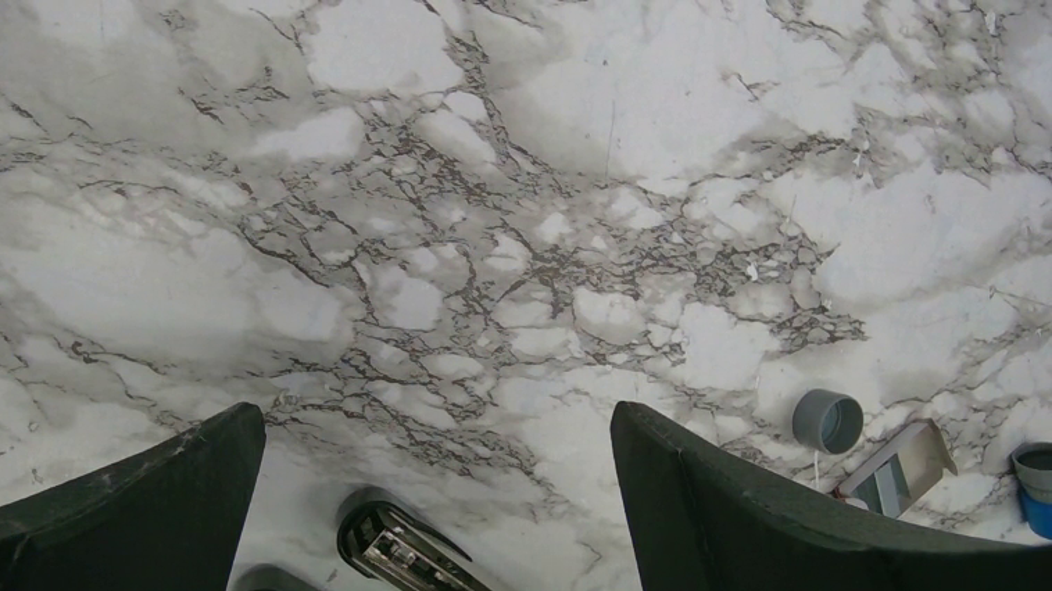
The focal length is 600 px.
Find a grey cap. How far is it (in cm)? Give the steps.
Location: (829, 415)
Opposite edges: (796, 410), (860, 432)
Size in the image = sqrt((860 - 796)^2 + (432 - 410)^2) = 68 px
Real size: about 3.6 cm
Depth = focal length * real size / size in the image = 600 * 3.6 / 68 = 31.8 cm
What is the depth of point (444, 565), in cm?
23.4
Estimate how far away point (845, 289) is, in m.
0.320
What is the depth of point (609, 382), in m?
0.278
